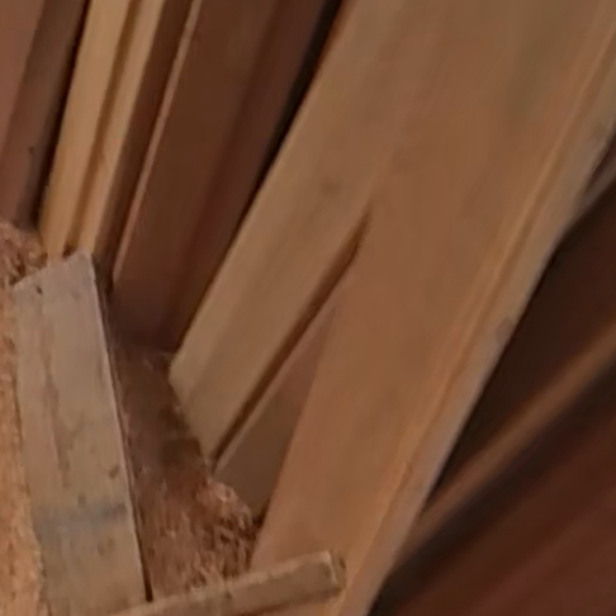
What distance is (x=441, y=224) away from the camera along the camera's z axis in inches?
24.75

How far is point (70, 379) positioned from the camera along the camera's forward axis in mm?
960

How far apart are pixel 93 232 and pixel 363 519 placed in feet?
1.499

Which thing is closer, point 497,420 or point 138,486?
point 497,420

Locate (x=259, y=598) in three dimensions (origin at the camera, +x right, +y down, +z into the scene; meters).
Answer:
(-0.040, 0.236, 0.797)

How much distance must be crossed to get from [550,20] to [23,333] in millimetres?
650

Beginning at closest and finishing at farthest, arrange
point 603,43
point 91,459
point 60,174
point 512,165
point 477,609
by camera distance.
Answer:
1. point 603,43
2. point 512,165
3. point 477,609
4. point 91,459
5. point 60,174

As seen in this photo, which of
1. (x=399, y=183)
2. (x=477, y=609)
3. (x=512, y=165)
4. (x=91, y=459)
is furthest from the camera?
(x=91, y=459)

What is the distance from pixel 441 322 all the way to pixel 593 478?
0.171 metres

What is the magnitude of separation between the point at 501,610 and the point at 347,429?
206 millimetres

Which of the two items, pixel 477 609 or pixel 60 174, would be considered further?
pixel 60 174

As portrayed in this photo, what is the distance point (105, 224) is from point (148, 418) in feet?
0.679

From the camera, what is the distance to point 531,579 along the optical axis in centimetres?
77.6

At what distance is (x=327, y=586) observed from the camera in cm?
77.4

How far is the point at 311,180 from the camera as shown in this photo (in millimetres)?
802

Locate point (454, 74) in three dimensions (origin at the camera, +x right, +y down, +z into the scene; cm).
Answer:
(8.8, -14.2, 62.0)

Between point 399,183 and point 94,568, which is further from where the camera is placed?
point 94,568

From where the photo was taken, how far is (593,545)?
72.4 cm

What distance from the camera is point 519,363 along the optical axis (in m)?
0.761

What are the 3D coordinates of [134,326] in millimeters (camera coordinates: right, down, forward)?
(-181, 19, 1026)

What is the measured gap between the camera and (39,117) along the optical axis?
1057 mm

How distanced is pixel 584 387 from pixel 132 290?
49.2cm

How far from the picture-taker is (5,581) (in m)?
0.907
